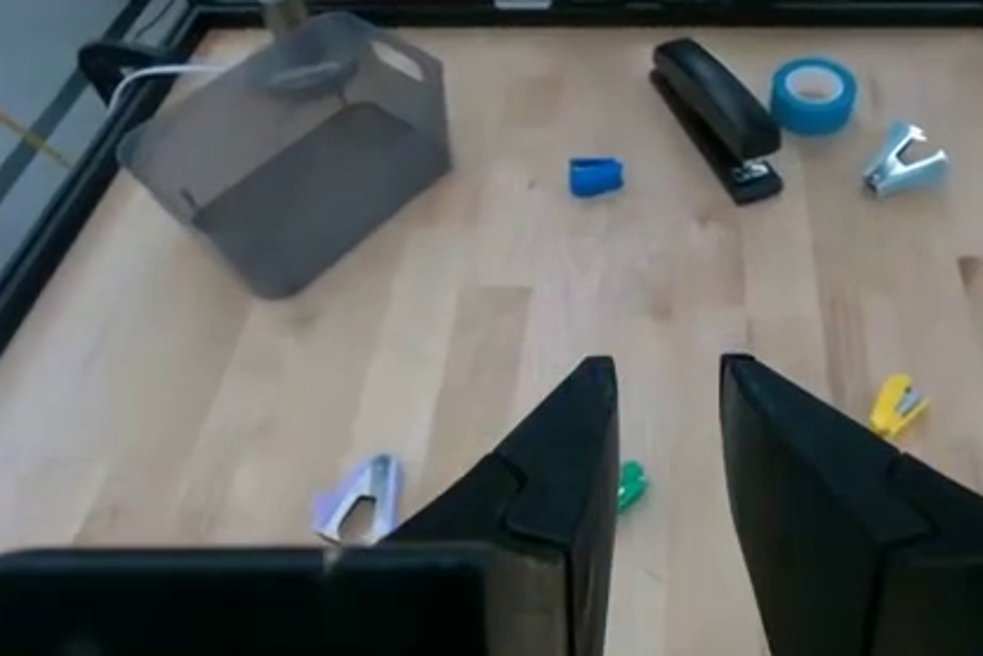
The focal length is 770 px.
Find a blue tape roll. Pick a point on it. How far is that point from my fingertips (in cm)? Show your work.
Where the fingertips would meet: pixel (664, 383), depth ≈ 11.0 cm
Blue tape roll: pixel (814, 88), depth ≈ 59.3 cm
Forward = object depth - fingertip depth = 59.3 - 11.0 = 48.3 cm
Right of the fingertips ≈ 16.2 cm
Down from the fingertips ≈ -14.4 cm
Total distance = √(forward² + right² + down²) = √(48.3² + 16.2² + (-14.4)²) = 52.9 cm
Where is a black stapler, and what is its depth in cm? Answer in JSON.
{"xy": [724, 121], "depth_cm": 52.7}
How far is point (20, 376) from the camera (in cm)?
48.7
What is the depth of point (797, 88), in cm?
59.3
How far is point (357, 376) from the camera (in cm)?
47.4
